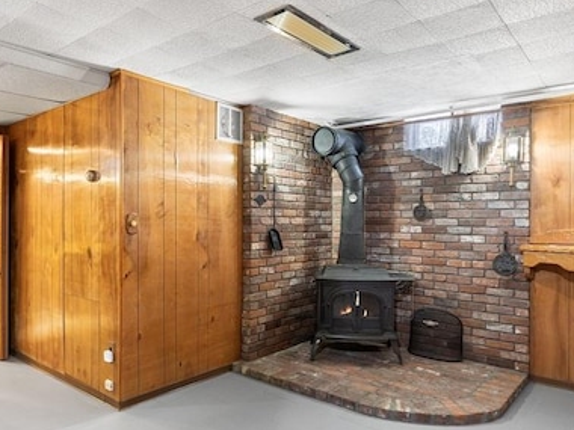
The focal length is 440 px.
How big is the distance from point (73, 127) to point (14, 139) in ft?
4.27

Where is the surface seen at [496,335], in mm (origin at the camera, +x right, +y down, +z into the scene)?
(1916, 1119, 4155)

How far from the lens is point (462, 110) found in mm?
4302

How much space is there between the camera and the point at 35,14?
2359 millimetres

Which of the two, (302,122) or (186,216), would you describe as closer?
(186,216)

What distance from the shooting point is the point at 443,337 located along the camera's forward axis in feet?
14.3

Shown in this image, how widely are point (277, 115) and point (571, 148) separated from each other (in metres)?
2.60

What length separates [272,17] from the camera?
2471mm

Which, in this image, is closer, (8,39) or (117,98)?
(8,39)

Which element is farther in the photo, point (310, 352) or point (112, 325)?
point (310, 352)

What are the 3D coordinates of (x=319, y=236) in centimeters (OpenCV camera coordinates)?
(35, 24, 502)

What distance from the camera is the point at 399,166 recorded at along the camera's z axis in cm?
481

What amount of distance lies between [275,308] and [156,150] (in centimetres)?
197

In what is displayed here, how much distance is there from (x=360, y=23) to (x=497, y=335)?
3.10 meters

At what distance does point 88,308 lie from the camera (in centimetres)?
353

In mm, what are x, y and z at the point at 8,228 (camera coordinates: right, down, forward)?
(-2906, 143, 4488)

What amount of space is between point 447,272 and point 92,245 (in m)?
3.32

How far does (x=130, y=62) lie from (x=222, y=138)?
1172 mm

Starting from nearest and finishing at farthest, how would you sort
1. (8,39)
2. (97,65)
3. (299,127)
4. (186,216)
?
1. (8,39)
2. (97,65)
3. (186,216)
4. (299,127)

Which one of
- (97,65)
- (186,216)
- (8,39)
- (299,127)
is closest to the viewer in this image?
(8,39)

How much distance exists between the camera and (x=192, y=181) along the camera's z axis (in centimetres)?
383

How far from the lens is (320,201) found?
5051 millimetres

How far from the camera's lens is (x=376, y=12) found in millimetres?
2447
